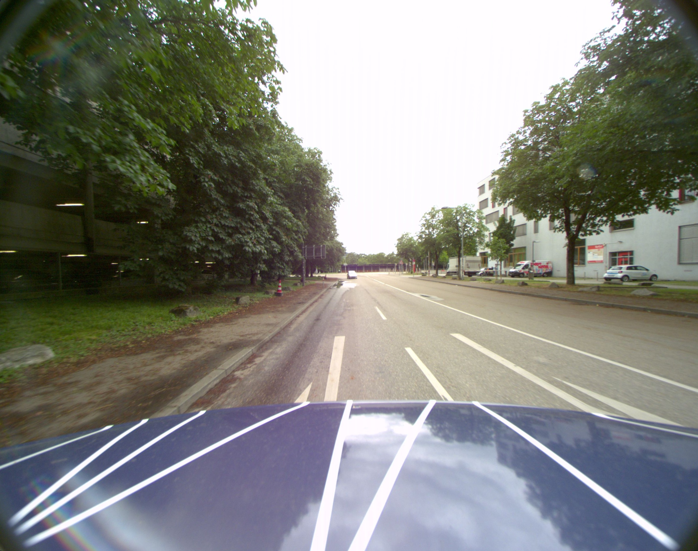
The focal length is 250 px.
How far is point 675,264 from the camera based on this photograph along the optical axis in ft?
73.3

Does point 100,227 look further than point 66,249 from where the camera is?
Yes

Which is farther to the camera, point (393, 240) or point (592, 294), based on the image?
point (393, 240)

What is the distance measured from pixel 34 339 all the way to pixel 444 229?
107ft

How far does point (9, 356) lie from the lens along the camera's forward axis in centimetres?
410

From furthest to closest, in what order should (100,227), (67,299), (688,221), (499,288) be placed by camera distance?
(688,221) → (499,288) → (100,227) → (67,299)

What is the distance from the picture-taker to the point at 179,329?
6396 millimetres

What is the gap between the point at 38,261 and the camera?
1512 centimetres

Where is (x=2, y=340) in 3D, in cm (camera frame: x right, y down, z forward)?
(-663, 118, 467)

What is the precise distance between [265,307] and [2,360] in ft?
23.6

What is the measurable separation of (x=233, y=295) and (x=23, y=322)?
8.24 m

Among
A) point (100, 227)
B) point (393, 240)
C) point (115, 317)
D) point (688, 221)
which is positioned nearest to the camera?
point (115, 317)

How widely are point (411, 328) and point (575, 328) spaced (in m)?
4.58

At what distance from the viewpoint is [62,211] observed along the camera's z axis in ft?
50.8

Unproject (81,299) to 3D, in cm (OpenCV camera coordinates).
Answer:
(-1125, 89, 1026)

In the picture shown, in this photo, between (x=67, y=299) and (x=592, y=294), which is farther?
(x=592, y=294)

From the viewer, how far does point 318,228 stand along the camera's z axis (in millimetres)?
25658

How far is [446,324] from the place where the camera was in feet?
25.6

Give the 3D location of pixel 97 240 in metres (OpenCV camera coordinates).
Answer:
(-11.66, -1.74, 11.29)

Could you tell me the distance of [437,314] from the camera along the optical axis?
9.74 metres

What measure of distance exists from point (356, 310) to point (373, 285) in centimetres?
1649

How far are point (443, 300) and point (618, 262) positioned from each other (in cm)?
2800

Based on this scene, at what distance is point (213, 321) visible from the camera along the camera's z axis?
7.66 metres
